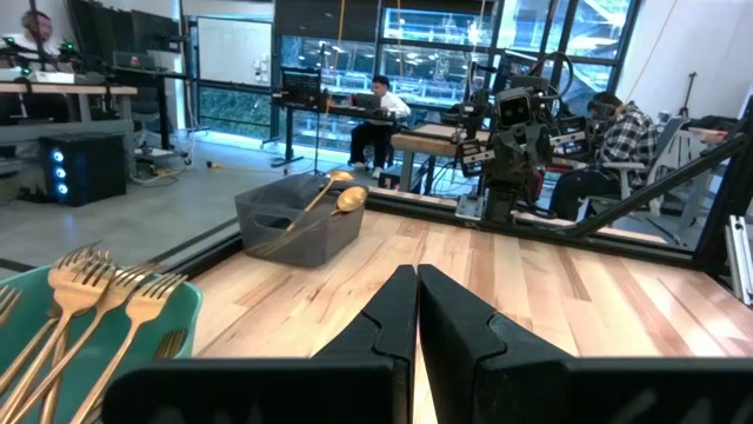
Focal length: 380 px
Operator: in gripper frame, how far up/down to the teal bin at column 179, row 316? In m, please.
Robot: 0.120 down
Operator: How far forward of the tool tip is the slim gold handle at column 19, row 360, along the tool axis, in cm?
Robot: 9.9
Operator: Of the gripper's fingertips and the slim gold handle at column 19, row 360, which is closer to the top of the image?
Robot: the gripper's fingertips
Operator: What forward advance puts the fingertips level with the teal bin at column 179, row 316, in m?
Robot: 0.155
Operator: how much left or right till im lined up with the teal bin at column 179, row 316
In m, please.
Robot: 0.168 to the left
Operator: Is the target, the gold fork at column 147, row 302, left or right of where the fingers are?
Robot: left
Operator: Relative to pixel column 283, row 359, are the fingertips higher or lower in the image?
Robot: higher
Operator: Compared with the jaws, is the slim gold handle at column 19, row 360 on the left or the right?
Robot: left
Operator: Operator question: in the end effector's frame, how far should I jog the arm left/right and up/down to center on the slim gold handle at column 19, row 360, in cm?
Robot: 24.2 to the left and 11.6 down
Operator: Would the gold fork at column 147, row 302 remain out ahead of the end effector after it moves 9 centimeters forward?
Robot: yes
